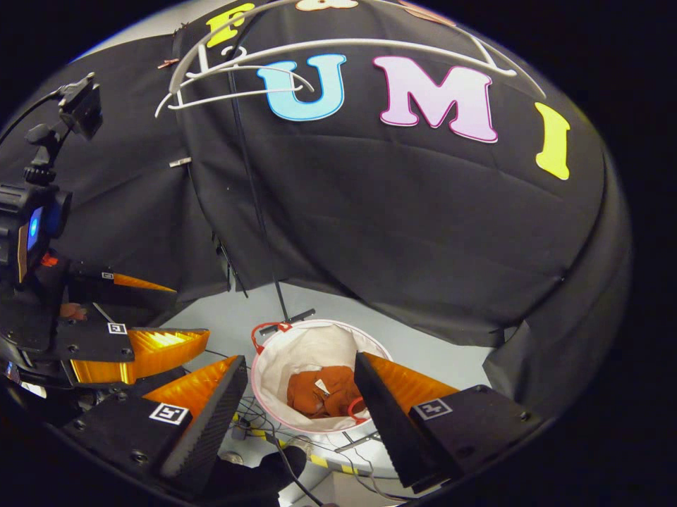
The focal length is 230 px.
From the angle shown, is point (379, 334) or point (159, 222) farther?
point (379, 334)

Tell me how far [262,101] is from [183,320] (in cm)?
149.4

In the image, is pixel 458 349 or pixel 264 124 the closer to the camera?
pixel 264 124

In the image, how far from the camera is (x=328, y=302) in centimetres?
127.7

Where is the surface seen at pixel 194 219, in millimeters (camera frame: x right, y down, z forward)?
(-715, -206, 957)

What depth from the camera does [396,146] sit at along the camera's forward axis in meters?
0.594

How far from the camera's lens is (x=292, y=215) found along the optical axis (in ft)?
3.016

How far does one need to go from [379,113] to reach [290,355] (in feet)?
3.049

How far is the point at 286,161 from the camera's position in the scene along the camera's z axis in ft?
2.452

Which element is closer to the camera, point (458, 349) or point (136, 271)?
point (136, 271)

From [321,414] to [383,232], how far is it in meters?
0.798

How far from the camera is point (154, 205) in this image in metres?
0.758

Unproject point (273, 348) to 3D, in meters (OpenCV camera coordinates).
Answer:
(-0.183, 0.321, 0.593)

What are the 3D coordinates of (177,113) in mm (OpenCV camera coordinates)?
(-675, -746, 620)

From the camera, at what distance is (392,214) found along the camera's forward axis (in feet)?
2.481

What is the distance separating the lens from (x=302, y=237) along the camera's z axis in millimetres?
990

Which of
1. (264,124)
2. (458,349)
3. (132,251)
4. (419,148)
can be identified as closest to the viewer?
(419,148)

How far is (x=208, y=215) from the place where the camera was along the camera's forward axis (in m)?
0.973

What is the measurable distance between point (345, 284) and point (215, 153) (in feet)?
3.068

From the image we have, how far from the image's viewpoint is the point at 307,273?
1201 millimetres

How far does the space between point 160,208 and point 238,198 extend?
15.63 inches

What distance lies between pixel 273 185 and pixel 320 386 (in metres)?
0.927

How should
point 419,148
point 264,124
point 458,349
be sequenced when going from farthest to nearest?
point 458,349
point 264,124
point 419,148
